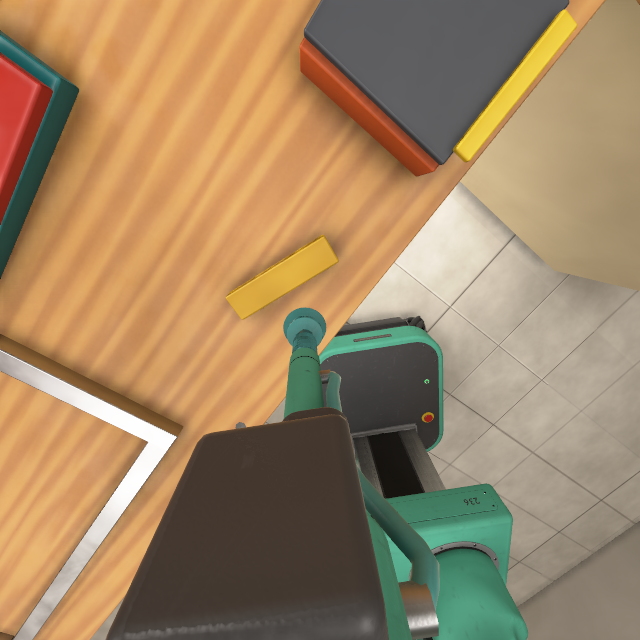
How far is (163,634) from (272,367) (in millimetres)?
303

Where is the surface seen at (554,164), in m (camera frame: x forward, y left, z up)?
(0.686, -0.532, 0.353)

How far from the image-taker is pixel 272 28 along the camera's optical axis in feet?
0.76

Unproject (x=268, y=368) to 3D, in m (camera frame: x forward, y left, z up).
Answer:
(0.333, 0.057, -0.053)

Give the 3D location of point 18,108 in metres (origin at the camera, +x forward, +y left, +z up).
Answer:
(0.214, 0.213, 0.150)

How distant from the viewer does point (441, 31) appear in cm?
19.9

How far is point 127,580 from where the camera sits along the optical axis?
0.44m

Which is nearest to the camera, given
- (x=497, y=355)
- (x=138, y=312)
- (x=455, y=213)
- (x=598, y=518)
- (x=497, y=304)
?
(x=138, y=312)

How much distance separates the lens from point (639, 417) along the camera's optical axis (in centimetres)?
158.1

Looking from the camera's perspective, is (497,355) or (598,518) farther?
(598,518)

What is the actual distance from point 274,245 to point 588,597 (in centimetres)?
291.1

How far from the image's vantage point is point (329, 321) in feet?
1.04

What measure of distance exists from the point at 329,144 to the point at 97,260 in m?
0.24

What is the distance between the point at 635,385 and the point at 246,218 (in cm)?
209.7

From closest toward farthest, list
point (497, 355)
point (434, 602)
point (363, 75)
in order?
point (434, 602) < point (363, 75) < point (497, 355)

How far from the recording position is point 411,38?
0.653 ft

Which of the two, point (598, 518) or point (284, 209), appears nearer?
point (284, 209)

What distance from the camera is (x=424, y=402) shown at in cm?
116.5

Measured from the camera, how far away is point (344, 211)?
0.28m

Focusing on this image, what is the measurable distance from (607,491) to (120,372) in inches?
100.40

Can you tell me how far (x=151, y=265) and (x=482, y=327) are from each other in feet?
4.58

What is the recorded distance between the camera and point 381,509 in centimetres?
8.4

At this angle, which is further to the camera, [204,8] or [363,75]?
[204,8]
